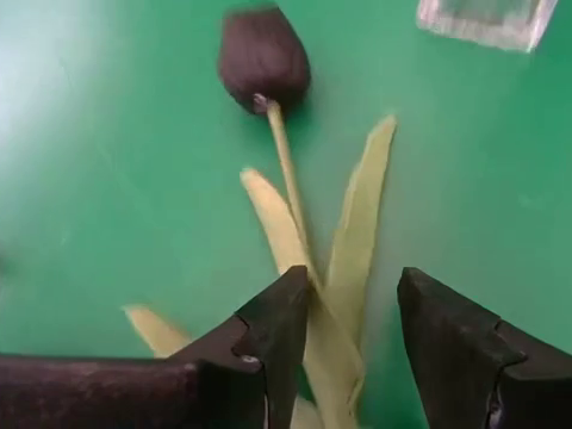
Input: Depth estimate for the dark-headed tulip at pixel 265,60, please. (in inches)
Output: 5.4 inches
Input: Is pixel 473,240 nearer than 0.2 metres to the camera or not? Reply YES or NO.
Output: YES
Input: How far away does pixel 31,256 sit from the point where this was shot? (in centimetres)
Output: 14.2 centimetres
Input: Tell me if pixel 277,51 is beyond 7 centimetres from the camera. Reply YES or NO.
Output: YES
